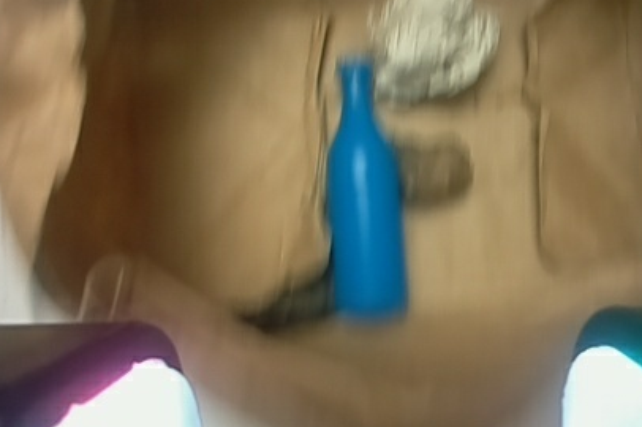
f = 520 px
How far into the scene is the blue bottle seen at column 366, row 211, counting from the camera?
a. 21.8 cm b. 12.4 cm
a

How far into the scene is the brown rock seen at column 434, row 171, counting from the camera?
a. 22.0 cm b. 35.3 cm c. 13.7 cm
a

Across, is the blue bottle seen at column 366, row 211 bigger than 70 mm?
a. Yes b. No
b

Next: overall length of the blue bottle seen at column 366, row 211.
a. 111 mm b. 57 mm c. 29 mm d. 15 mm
a

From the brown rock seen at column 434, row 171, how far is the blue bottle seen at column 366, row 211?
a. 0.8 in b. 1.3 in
b

